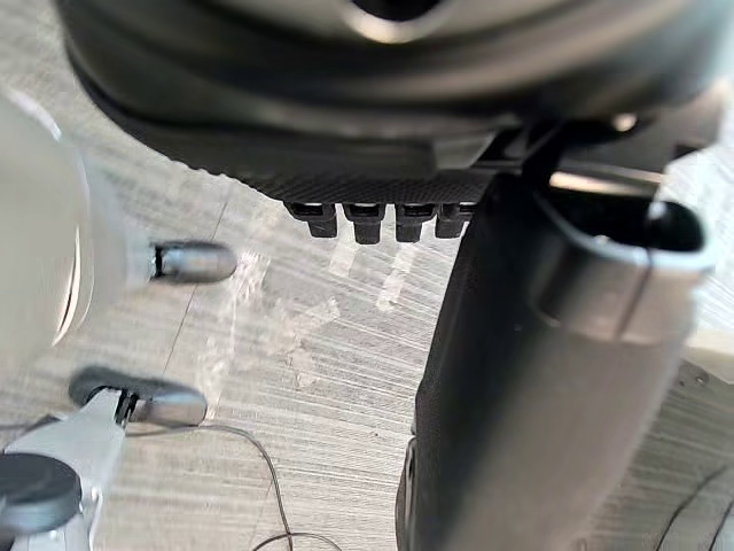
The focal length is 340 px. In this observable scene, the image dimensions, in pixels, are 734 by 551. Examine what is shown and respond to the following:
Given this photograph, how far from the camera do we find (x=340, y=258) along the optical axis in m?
0.654

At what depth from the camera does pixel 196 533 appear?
603 millimetres

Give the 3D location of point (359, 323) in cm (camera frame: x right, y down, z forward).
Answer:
(-5.2, 5.7, 69.1)

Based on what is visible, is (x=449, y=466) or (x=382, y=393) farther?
(x=382, y=393)

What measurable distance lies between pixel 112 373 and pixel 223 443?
212 millimetres

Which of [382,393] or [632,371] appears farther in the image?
[382,393]

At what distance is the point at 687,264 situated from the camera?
0.128ft

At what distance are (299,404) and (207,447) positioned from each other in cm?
16.8

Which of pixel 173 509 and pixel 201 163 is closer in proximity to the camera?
pixel 201 163

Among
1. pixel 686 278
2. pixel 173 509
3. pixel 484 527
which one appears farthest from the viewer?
pixel 173 509

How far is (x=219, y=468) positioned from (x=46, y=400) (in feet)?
0.937

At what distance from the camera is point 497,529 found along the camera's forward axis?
0.199 ft

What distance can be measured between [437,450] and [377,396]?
689 millimetres

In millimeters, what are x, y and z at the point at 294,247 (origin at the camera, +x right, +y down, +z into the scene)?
(-165, -87, 619)

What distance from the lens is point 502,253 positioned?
1.94 inches

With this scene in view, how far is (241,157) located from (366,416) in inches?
28.55

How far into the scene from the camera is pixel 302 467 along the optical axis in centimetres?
67.2

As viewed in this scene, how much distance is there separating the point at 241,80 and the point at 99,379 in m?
0.681

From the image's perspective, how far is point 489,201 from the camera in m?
0.054

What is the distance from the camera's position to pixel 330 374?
2.227ft

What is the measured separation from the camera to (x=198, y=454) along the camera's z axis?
59.3 cm

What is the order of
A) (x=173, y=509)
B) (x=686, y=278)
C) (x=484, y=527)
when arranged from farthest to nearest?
1. (x=173, y=509)
2. (x=484, y=527)
3. (x=686, y=278)

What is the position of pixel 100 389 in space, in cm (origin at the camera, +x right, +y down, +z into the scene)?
(-44.8, 14.8, 53.3)
